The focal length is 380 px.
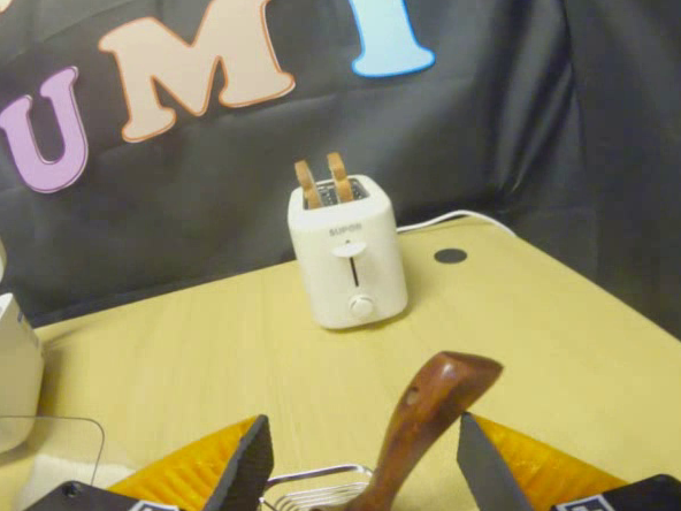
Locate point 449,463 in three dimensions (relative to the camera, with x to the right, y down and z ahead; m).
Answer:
(0.089, 0.197, 0.256)

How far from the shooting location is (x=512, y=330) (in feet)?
1.315

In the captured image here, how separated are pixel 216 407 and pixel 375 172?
22.18 inches

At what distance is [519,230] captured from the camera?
0.801 m

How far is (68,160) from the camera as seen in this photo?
24.77 inches

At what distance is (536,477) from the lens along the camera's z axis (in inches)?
3.20

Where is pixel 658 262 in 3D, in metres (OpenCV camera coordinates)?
(0.688, 0.006, 0.584)

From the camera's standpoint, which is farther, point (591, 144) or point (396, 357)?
point (591, 144)

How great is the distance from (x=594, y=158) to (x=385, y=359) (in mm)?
729

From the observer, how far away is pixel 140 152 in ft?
2.158

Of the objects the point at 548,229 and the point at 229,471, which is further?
the point at 548,229

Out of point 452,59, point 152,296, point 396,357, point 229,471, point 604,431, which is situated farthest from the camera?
point 152,296

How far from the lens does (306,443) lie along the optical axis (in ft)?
1.009

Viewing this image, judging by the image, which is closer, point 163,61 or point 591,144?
point 163,61

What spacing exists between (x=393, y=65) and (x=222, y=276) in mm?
629

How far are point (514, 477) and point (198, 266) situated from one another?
793mm

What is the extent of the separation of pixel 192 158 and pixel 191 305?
0.331m

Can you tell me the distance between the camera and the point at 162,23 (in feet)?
1.769

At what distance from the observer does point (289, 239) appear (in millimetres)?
787

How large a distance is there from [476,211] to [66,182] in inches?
36.70

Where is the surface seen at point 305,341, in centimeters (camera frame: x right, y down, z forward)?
(-4.6, 12.5, 46.5)

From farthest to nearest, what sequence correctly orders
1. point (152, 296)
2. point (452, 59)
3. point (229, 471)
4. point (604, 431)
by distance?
point (152, 296) > point (452, 59) > point (604, 431) > point (229, 471)

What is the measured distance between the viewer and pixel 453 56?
0.640m
